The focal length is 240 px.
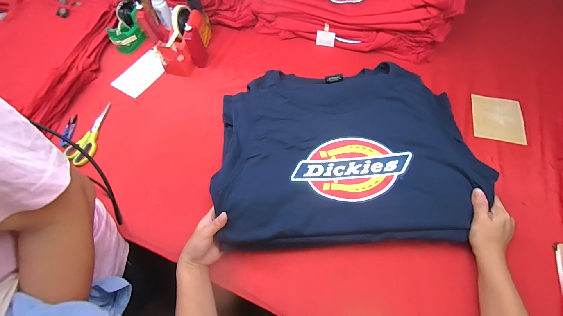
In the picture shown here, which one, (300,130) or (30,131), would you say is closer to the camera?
(30,131)

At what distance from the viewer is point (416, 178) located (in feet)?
1.48

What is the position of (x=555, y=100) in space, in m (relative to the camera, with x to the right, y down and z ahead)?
(0.657, -0.137, 0.573)

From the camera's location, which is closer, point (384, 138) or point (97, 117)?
point (384, 138)

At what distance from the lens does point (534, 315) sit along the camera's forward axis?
15.74 inches

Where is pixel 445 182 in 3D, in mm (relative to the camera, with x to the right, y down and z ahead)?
(302, 46, 440)

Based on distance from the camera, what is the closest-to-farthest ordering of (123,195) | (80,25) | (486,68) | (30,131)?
(30,131) → (123,195) → (486,68) → (80,25)

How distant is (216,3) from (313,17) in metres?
0.30

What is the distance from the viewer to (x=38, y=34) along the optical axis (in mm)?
782

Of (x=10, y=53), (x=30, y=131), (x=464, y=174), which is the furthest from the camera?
(x=10, y=53)

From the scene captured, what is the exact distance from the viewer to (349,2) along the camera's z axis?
2.108ft

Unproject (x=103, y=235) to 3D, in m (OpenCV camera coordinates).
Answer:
(-0.343, 0.149, 0.460)

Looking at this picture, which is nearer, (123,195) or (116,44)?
(123,195)

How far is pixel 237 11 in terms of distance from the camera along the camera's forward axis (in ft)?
2.40

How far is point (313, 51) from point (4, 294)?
774 millimetres

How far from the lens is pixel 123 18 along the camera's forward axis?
74.1 cm

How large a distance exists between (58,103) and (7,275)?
0.51 metres

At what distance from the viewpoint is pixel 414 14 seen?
0.57m

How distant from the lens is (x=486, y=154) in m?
0.53

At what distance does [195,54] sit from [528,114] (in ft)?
2.82

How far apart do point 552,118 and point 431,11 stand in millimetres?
377

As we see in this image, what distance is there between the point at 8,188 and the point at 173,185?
1.025 ft

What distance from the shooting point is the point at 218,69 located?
70.7 cm
